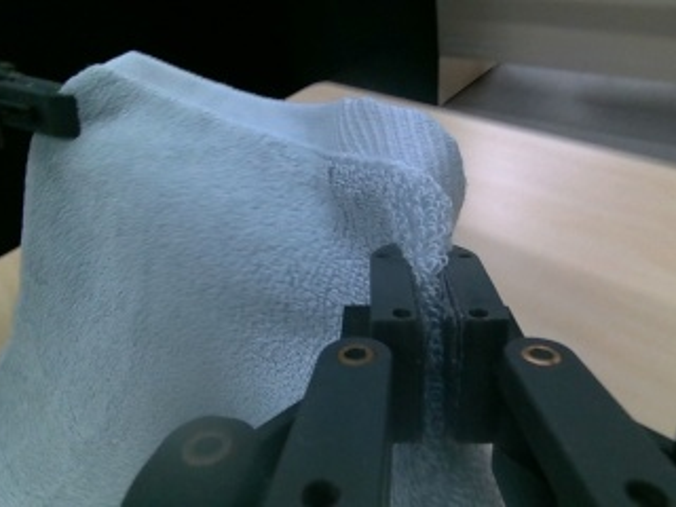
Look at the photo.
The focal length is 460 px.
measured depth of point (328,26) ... 106.3 cm
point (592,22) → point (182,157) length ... 137.7 cm
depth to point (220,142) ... 22.5 cm
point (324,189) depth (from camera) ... 18.2 cm
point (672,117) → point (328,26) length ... 117.8 cm
